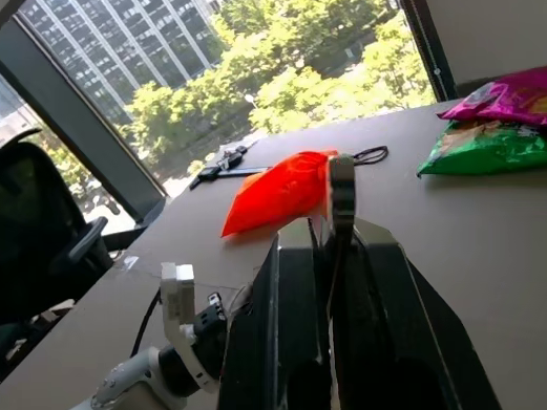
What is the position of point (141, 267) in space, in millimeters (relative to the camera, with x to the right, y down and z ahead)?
(-237, 115, 760)

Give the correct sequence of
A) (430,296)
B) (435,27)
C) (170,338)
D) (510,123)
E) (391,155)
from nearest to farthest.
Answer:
1. (430,296)
2. (170,338)
3. (510,123)
4. (391,155)
5. (435,27)

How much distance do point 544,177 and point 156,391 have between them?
0.424 meters

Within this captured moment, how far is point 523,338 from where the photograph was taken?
12.29 inches

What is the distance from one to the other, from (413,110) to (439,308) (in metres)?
0.643

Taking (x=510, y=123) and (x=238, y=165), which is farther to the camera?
(x=238, y=165)

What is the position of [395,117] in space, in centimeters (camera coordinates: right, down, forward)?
(19.8, -13.9, 66.6)

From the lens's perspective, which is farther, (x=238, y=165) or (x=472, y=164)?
(x=238, y=165)

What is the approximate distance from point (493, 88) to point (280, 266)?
20.76 inches

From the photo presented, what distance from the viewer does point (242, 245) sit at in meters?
0.624

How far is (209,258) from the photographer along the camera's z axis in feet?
2.116

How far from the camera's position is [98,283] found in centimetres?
81.5

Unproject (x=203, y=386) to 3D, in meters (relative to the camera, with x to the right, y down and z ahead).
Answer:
(-0.057, 0.150, 0.345)

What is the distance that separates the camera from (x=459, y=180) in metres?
0.485

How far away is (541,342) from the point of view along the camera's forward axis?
0.303 m

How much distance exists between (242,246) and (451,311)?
1.842 feet

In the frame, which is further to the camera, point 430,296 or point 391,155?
point 391,155

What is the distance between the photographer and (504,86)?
1.612 feet

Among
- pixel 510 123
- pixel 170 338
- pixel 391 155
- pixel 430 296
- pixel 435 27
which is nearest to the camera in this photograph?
pixel 430 296

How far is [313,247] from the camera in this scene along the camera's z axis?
7.9cm

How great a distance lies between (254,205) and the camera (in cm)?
62.6

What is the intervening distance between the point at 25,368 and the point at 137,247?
10.66 inches

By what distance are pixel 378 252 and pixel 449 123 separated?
52.1 centimetres
